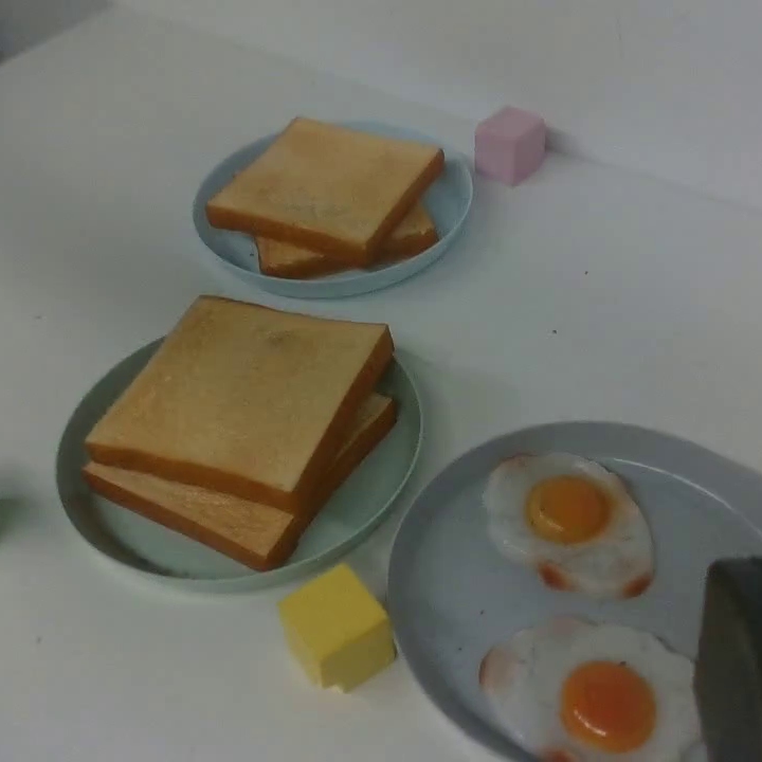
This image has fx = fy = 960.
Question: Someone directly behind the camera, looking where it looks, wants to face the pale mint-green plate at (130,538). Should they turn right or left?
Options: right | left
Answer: left

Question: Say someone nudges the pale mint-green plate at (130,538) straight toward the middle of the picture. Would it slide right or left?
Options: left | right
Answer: right

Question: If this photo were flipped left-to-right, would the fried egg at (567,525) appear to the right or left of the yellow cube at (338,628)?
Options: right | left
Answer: left

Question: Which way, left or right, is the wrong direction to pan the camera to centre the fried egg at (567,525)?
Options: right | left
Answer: left

